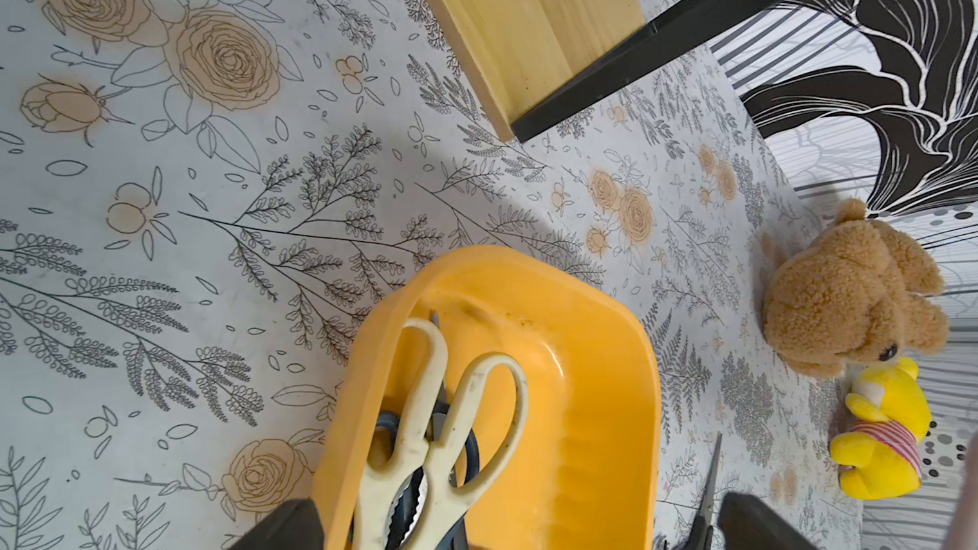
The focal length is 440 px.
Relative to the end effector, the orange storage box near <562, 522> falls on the right.
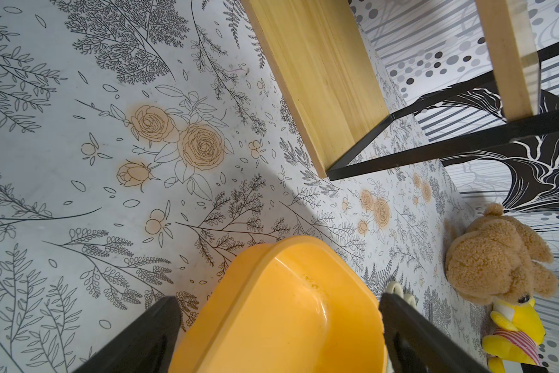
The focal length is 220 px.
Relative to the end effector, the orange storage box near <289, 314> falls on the right.
